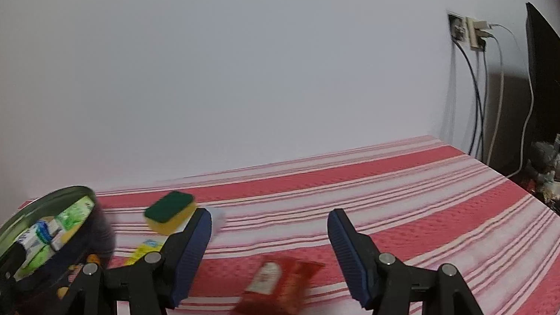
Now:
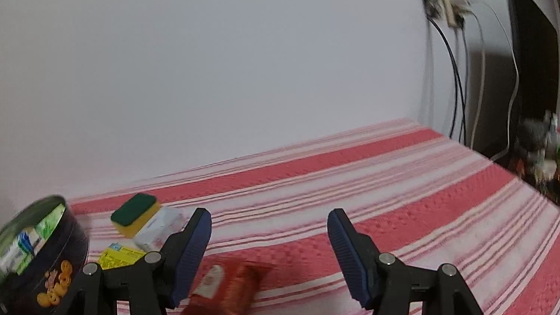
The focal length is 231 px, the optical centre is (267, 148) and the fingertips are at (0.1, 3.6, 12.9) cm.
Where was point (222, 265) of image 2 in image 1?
[277, 262]
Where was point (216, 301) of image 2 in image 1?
[273, 297]
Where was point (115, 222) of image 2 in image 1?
[150, 218]
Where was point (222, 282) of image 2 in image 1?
[280, 278]
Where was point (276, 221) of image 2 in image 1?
[317, 224]
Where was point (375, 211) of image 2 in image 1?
[409, 218]
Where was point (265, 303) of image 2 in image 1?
[316, 299]
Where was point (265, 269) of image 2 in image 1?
[317, 267]
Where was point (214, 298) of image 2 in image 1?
[272, 294]
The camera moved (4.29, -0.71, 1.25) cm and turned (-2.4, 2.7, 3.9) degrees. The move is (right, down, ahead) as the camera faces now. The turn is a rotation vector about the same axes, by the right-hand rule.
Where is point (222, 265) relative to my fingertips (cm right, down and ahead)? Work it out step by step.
Match in image 1: (277, 262)
Lens distortion: too large to triangulate
Depth by eye ~ 17.3 cm
Right of the camera ~ -3.7 cm
Down from the camera ~ 9.7 cm
Offset = (right, down, depth) - fingertips = (-3.7, 9.7, 17.3) - (0.1, 3.6, 12.9) = (-3.8, 6.1, 4.4) cm
Would the fingertips close on that exact spot? no
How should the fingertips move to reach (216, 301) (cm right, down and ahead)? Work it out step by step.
Match in image 1: (273, 297)
Lens distortion: too large to triangulate
Depth by eye ~ 13.7 cm
Right of the camera ~ -3.7 cm
Down from the camera ~ 11.0 cm
Offset = (right, down, depth) - fingertips = (-3.7, 11.0, 13.7) - (0.1, 3.6, 12.9) = (-3.8, 7.4, 0.8) cm
Would the fingertips close on that exact spot? no
